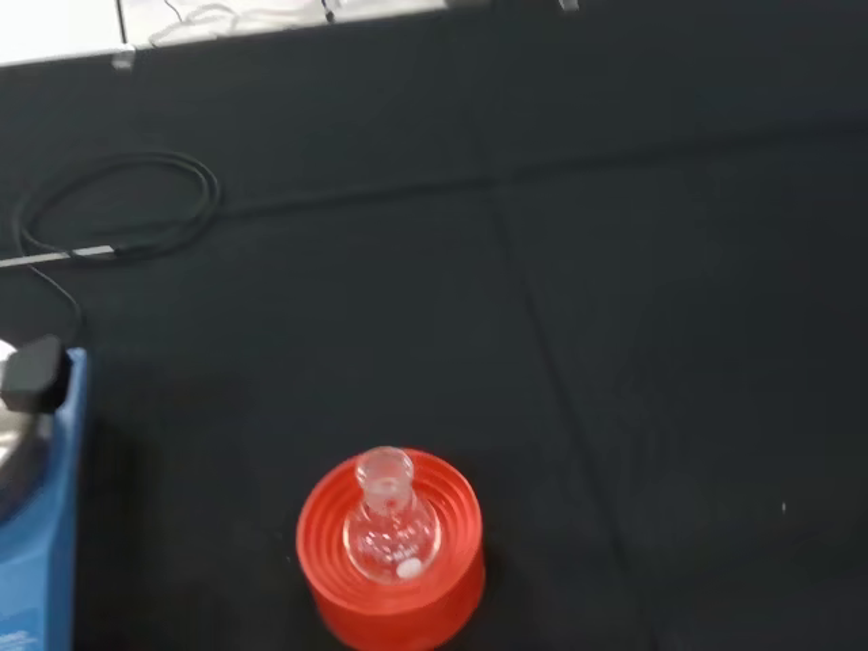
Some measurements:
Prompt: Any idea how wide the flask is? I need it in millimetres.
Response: 44 mm

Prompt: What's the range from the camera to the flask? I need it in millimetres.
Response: 406 mm

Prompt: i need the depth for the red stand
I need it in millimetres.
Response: 392 mm

